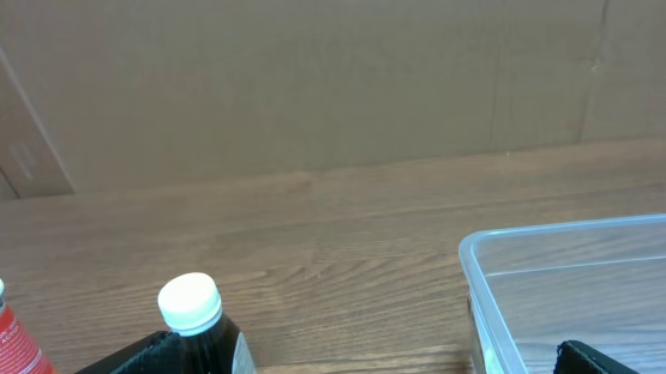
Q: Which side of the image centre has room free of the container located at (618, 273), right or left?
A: left
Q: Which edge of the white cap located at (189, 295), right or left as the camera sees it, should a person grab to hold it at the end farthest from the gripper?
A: left
